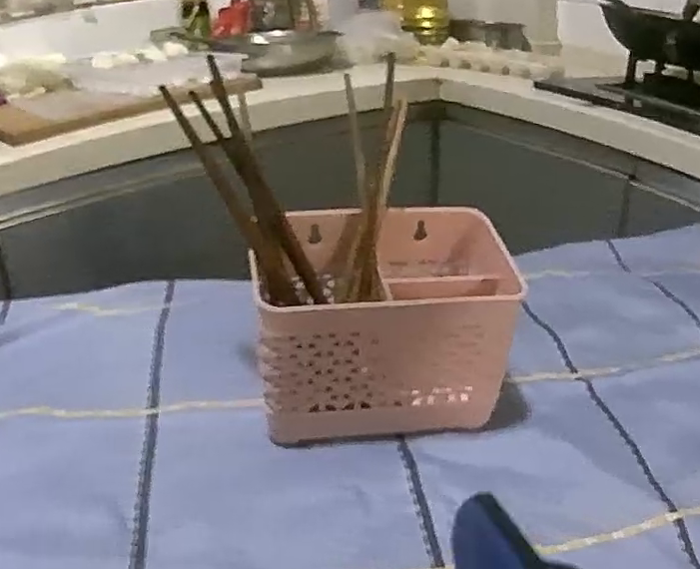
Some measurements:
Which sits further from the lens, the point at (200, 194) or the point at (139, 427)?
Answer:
The point at (200, 194).
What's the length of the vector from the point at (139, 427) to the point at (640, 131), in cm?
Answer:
Approximately 73.4 centimetres.
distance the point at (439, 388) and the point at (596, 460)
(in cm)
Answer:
Approximately 12.2 centimetres.
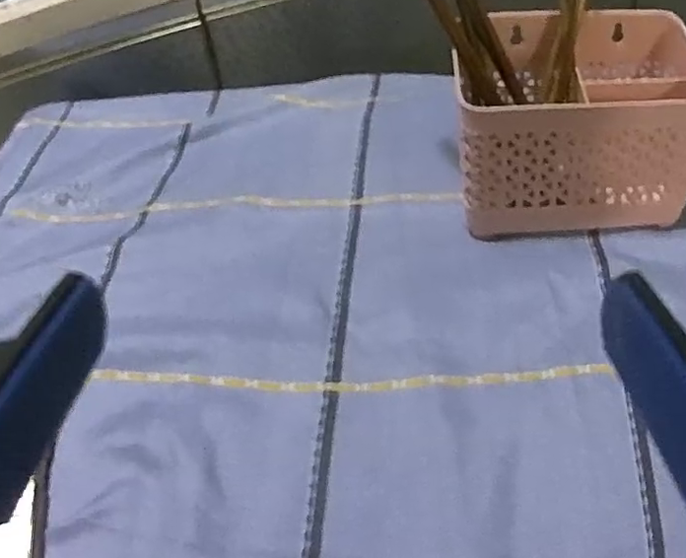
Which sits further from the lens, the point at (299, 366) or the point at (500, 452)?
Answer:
The point at (299, 366).
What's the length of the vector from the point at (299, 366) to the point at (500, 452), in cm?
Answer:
Approximately 12.1 centimetres.
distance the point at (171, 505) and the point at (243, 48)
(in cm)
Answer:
Approximately 58.7 centimetres.
